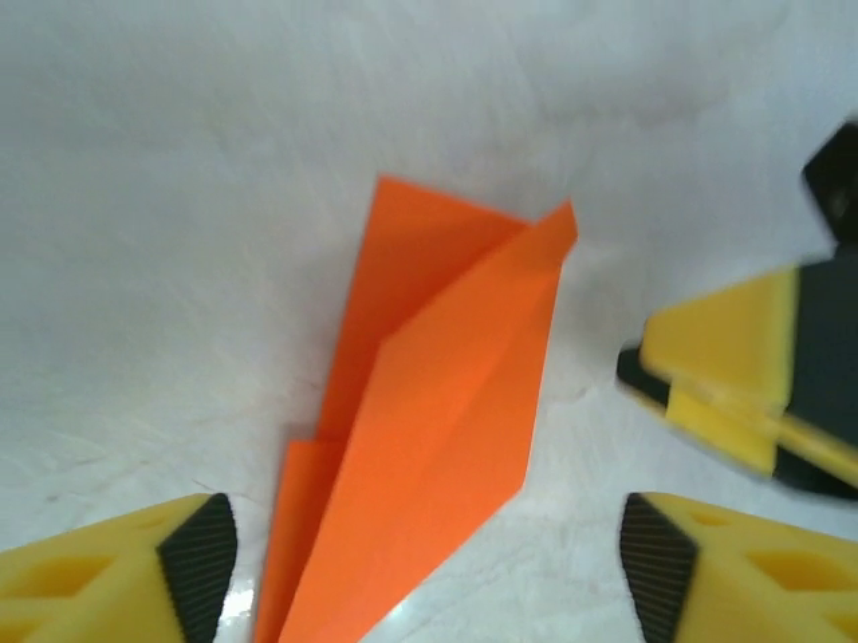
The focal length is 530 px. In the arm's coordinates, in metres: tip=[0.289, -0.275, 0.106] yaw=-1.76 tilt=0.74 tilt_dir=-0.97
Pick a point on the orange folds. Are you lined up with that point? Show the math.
Orange folds: pixel (429, 444)
Going straight down, the gripper lands at: (272, 443)
Error right in the picture ≈ 0.054 m
Error up in the picture ≈ -0.004 m
Picture right, in the arm's axes = (cos(yaw), sin(yaw)) = (cos(-1.76), sin(-1.76)) = (-0.188, -0.982)
Picture up, in the arm's axes = (-sin(yaw), cos(yaw)) = (0.982, -0.188)
Move = error right * picture right + error up * picture up = 0.054 * (-0.188, -0.982) + (-0.004) * (0.982, -0.188) = (-0.014, -0.052) m
New position = tip + move = (0.289, -0.275) + (-0.014, -0.052) = (0.275, -0.327) m
Distance to move = sqrt((-0.014)^2 + (-0.052)^2) = 0.054 m
Lined up (within 0.02 m)? 0.054 >= 0.02, so no
